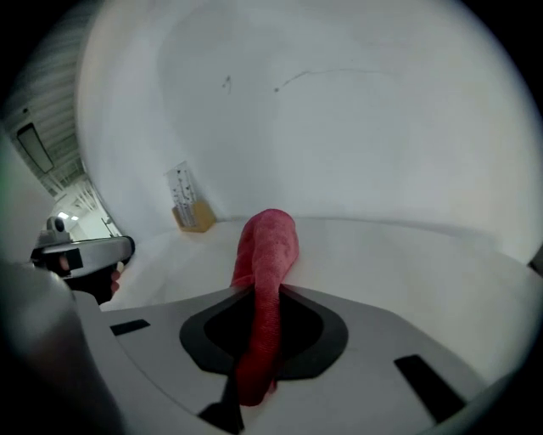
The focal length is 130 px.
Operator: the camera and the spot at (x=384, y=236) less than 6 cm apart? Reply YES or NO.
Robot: NO
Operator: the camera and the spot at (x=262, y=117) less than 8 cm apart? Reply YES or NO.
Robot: NO
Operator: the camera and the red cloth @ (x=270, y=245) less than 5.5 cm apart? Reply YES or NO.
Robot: NO
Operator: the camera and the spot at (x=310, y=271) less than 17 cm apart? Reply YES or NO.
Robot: YES
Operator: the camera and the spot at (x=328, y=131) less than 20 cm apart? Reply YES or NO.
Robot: YES
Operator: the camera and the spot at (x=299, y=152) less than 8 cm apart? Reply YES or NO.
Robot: NO
